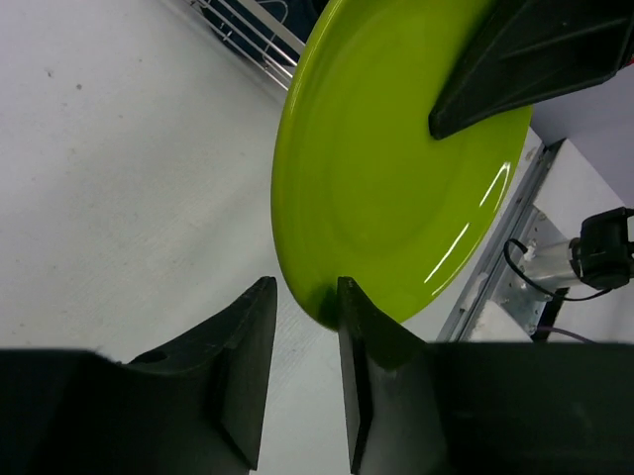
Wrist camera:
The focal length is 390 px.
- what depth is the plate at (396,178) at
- Estimated at 16.2 centimetres.
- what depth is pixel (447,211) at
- Estimated at 19.7 centimetres.
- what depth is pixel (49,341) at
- Estimated at 32.0 centimetres.
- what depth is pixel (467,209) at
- Estimated at 20.1 centimetres.
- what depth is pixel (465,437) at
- Estimated at 3.0 centimetres.
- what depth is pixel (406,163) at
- Estimated at 16.1 centimetres.
